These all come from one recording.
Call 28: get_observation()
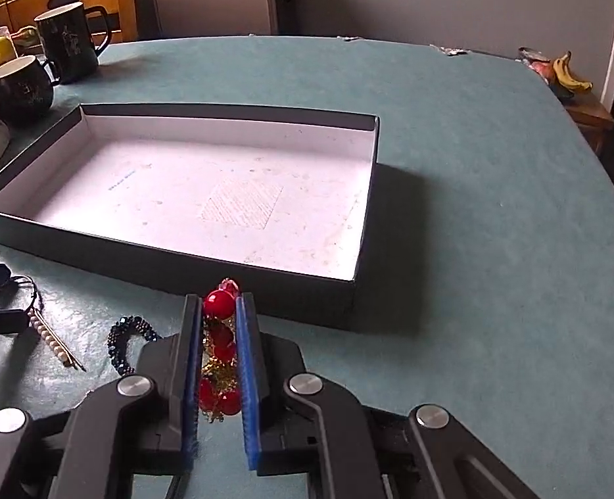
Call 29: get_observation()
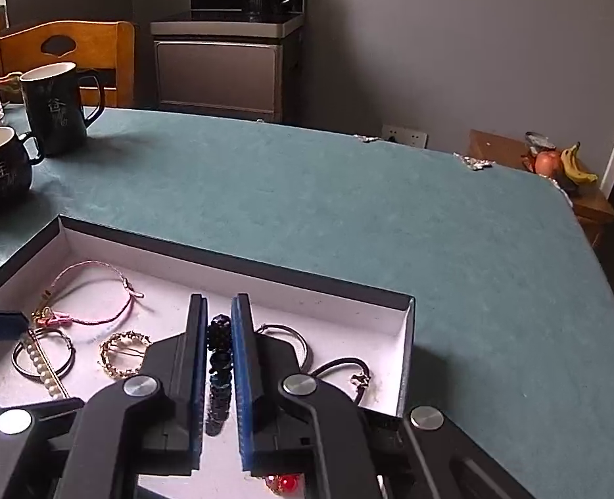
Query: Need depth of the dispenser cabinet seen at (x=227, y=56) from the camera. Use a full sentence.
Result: Relative to the camera, the dispenser cabinet seen at (x=227, y=56) sits at a depth of 1010 millimeters.
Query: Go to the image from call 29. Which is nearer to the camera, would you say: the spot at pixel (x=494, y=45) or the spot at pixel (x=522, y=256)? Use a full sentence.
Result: Checking the spot at pixel (x=494, y=45) against the spot at pixel (x=522, y=256), the one with less depth is the spot at pixel (x=522, y=256).
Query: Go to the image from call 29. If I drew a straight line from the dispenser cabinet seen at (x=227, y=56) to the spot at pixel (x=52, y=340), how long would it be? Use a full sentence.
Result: The real-world distance between the dispenser cabinet seen at (x=227, y=56) and the spot at pixel (x=52, y=340) is approximately 974 millimeters.
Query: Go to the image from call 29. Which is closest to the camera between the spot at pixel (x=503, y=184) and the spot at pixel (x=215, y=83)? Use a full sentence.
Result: Of the spot at pixel (x=503, y=184) and the spot at pixel (x=215, y=83), the one in front from the camera's view is the spot at pixel (x=503, y=184).
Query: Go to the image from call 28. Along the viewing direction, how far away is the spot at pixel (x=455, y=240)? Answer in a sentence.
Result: The distance from the camera to the spot at pixel (x=455, y=240) comes out to 268 millimeters.
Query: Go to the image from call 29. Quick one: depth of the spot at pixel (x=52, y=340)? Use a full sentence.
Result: The z-distance from the camera to the spot at pixel (x=52, y=340) is 246 millimeters.
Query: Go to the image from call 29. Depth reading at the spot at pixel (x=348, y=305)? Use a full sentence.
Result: The spot at pixel (x=348, y=305) lies at roughly 284 millimeters from the camera.
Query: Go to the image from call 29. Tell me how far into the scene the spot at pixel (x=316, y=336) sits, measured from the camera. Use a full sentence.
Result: The scene depth at the spot at pixel (x=316, y=336) is 285 millimeters.
